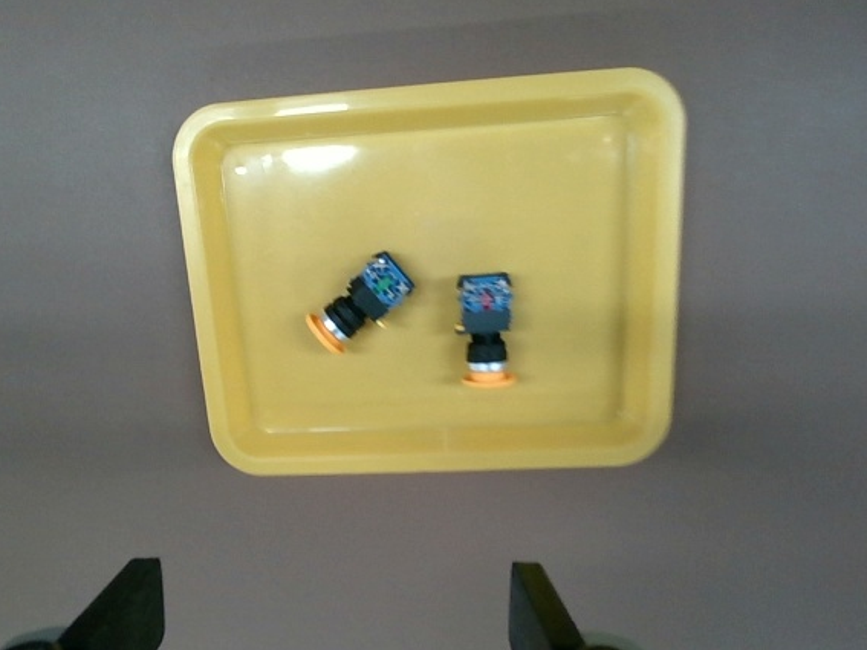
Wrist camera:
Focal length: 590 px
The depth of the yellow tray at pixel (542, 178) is 0.406 metres.
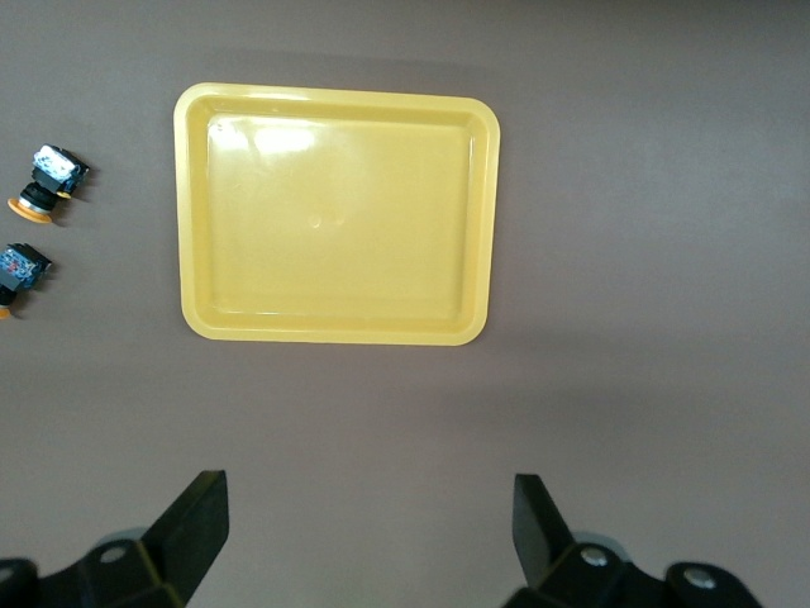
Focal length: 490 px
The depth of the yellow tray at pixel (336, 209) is 0.542 metres.
